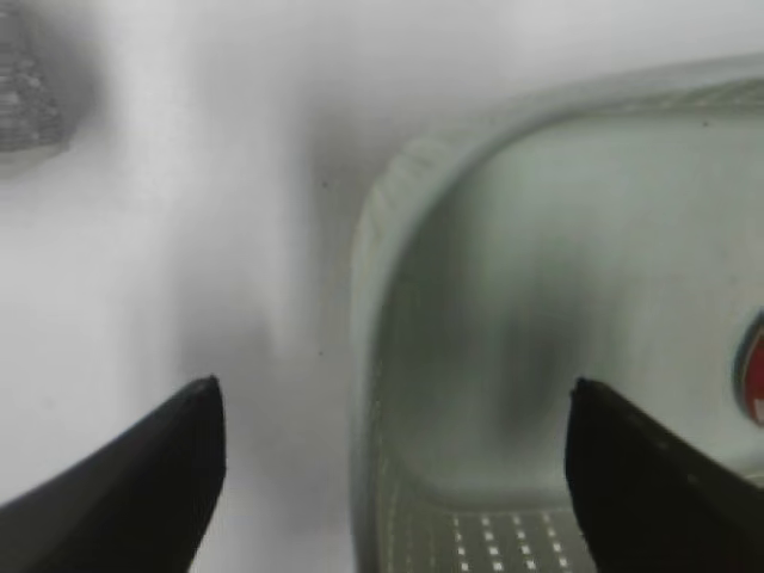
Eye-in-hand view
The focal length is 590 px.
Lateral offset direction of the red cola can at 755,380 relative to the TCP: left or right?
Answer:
right
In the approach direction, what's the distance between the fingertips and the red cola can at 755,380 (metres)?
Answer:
0.066
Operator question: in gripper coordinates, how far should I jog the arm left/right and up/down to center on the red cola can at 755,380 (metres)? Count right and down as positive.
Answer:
(0.118, 0.030)
